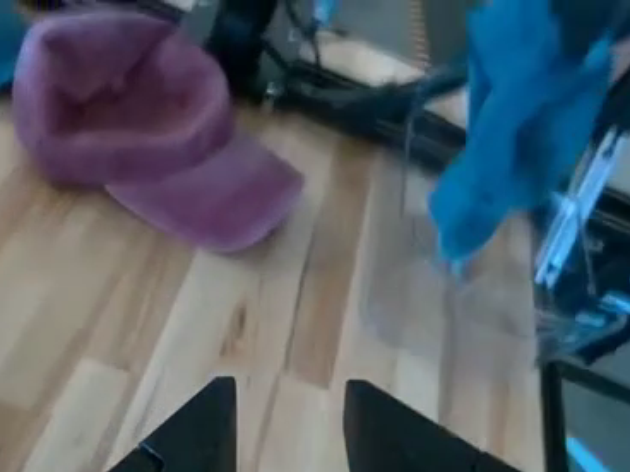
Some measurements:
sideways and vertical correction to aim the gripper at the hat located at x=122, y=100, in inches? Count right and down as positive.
[-4.9, -2.6]
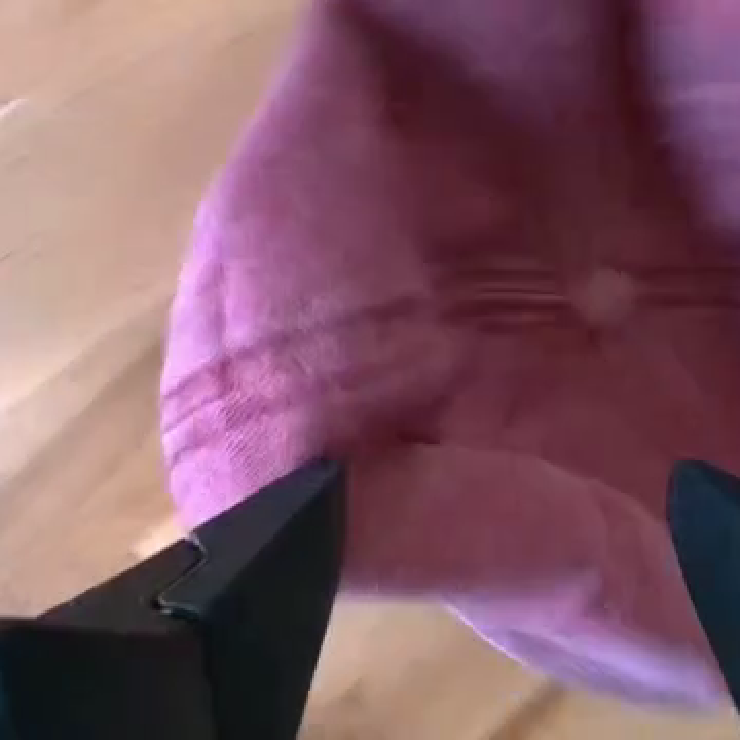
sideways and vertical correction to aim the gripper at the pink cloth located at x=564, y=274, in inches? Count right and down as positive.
[+0.6, -0.8]
